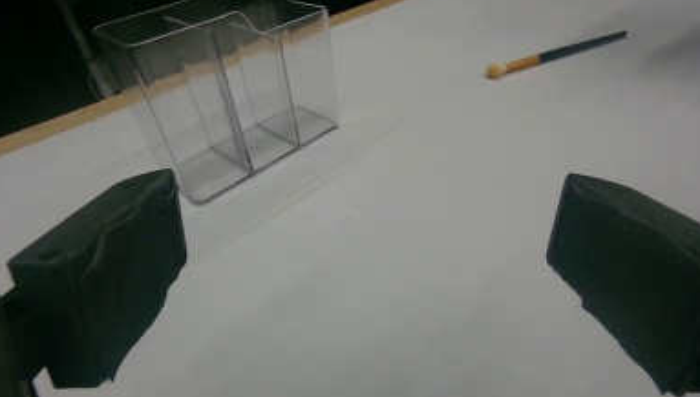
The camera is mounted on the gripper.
[INFO] distance from camera to the surface at (499, 141) (cm): 27.6
[INFO] 3D distance between the surface at (335, 112) and the surface at (536, 103) (cm): 15.7
[INFO] the surface at (207, 385) distance from lens (cm): 15.7
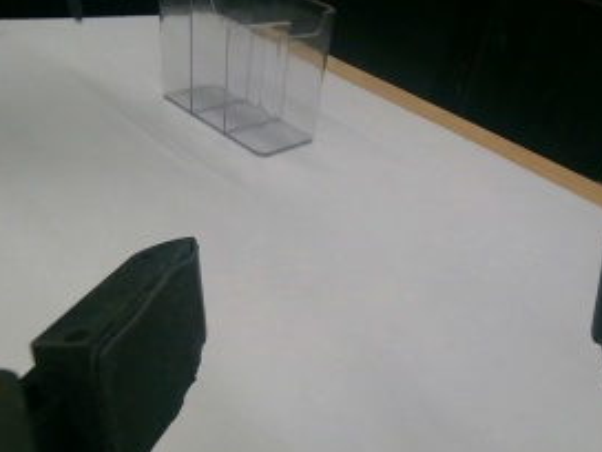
[INFO] distance from camera to the surface at (293, 60) (cm): 33.7
[INFO] 3D distance between the surface at (386, 120) and the surface at (136, 216) (cm): 25.9
[INFO] the surface at (561, 153) distance from lens (cm): 169.8
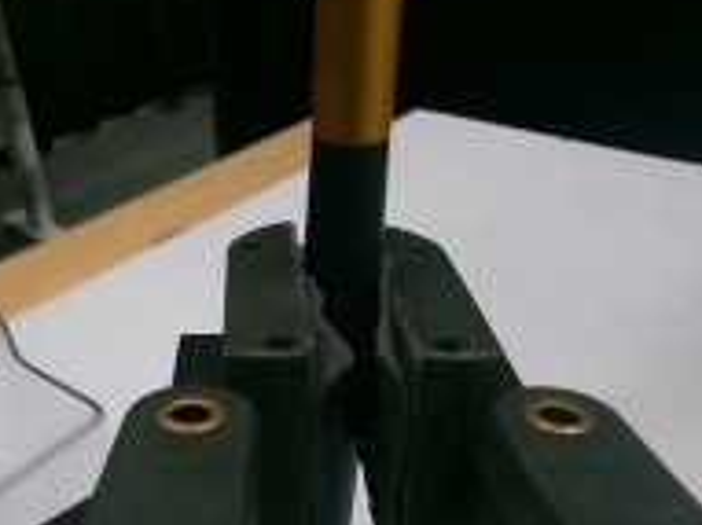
[INFO] distance from camera to the surface at (538, 82) (cm): 107.2
[INFO] 3D distance between the surface at (464, 354) and the surface at (200, 67) (cm): 281.4
[INFO] the surface at (115, 214) distance from lens (cm): 56.6
